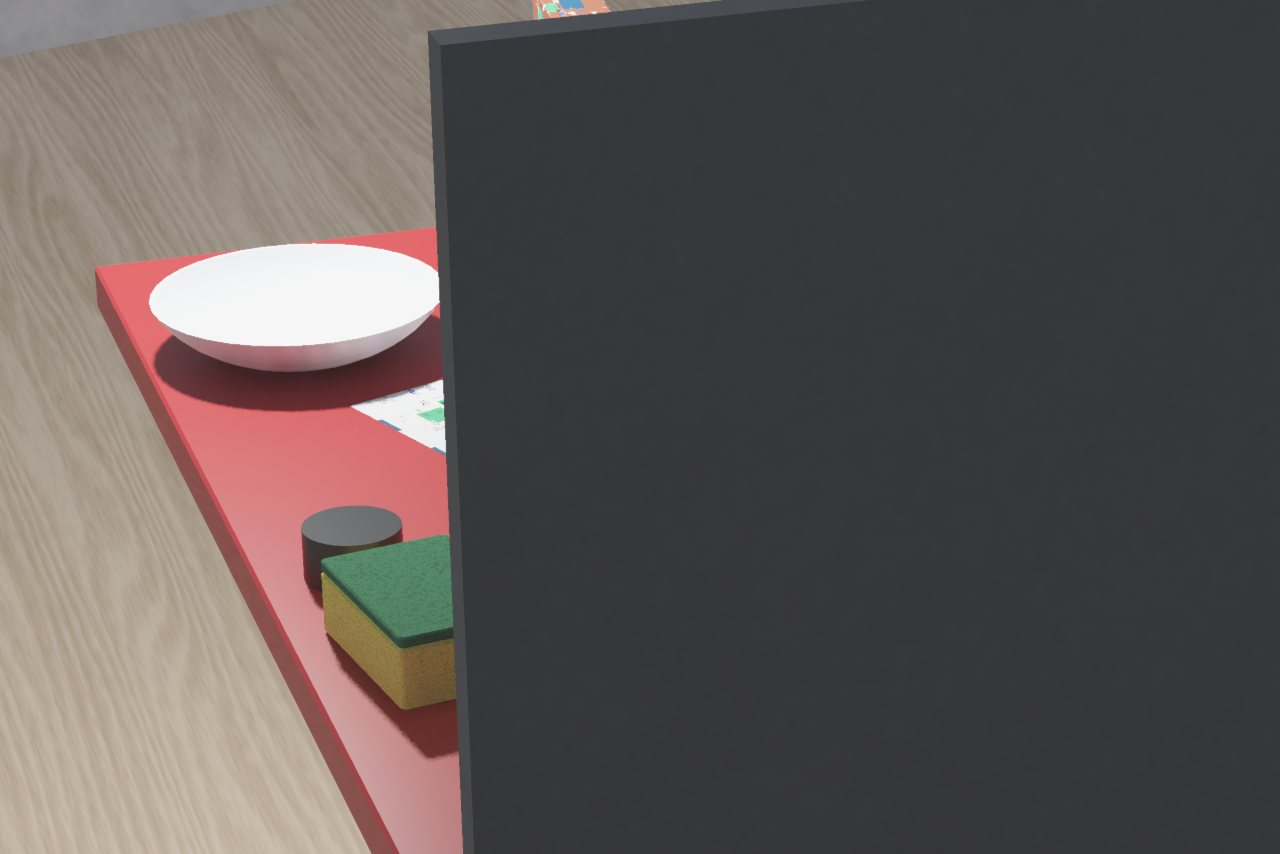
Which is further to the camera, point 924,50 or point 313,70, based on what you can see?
point 313,70

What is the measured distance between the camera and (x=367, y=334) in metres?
2.344

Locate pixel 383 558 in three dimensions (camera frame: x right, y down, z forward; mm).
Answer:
(-132, 68, 2026)

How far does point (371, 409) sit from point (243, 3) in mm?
3415

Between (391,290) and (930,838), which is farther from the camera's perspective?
(391,290)

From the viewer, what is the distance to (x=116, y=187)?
4.938 meters

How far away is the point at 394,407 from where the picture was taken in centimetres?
232.9

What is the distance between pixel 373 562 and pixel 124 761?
1497mm

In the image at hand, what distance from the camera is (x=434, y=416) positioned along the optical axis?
2.315m

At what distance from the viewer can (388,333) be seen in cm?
235.4

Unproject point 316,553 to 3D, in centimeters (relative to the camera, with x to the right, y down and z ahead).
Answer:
(-17.1, 6.7, 208.1)

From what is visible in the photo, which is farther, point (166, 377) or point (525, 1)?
point (525, 1)

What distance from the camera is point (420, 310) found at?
242.4 cm

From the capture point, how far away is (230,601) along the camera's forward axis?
12.389ft

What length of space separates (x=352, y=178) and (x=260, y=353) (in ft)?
8.634

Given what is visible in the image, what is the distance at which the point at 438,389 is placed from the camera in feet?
7.725

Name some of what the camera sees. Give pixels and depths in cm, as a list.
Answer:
- sponge [396,617]: 195.9 cm

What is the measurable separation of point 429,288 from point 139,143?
2731 millimetres
